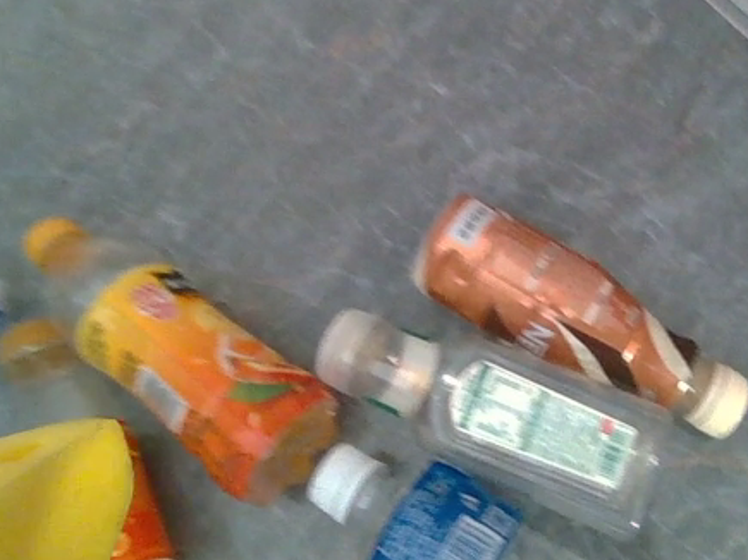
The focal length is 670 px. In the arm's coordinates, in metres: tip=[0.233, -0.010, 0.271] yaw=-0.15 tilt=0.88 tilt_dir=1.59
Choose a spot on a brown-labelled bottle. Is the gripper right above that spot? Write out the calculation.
Brown-labelled bottle: at (485, 265)
Going straight down, the gripper lands at: (560, 475)
Gap right in the picture ≈ -0.028 m
Gap up in the picture ≈ 0.091 m
Picture right, in the arm's axes = (cos(yaw), sin(yaw)) = (cos(-0.15), sin(-0.15)) = (0.989, -0.149)
Picture up, in the arm's axes = (-sin(yaw), cos(yaw)) = (0.149, 0.989)
Move = gap right × picture right + gap up × picture up = -0.028 × (0.989, -0.149) + 0.091 × (0.149, 0.989) = (-0.014, 0.094) m
Goal = tip + move = (0.233, -0.010) + (-0.014, 0.094) = (0.219, 0.084) m
Length of the move = √((-0.014)² + 0.094²) = 0.095 m
Lined up (within 0.02 m)? 0.095 ≥ 0.02, so no
